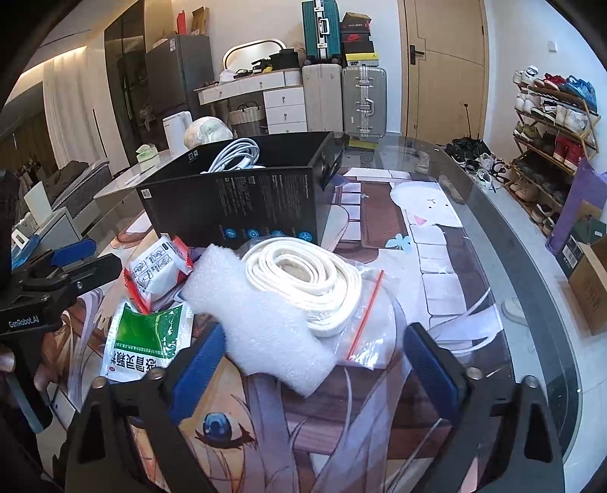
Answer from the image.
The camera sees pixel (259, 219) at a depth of 6.7 inches.
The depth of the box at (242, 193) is 6.2 inches.
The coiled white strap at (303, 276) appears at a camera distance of 5.9 inches.
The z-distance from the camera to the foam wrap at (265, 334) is 4.4 inches.
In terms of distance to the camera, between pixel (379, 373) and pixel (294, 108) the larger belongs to pixel (294, 108).
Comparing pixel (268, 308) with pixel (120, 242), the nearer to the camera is pixel (268, 308).
